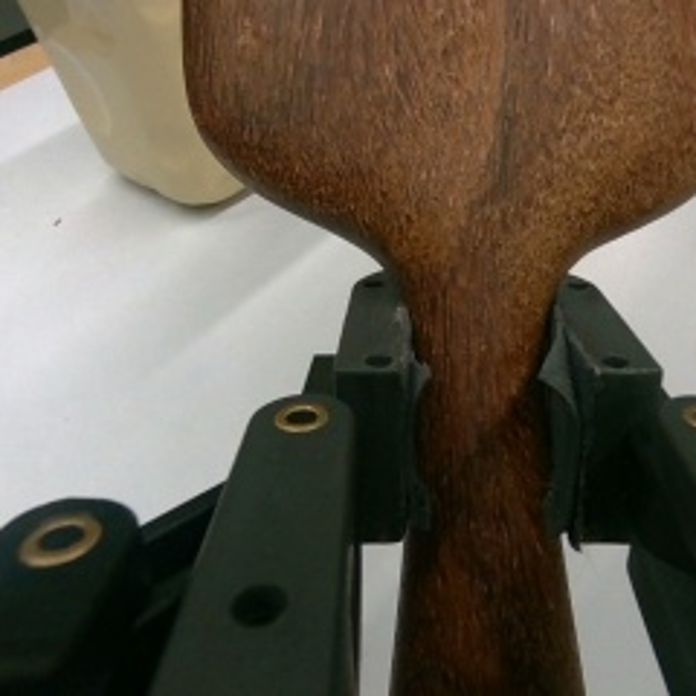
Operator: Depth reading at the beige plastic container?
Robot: 221 millimeters
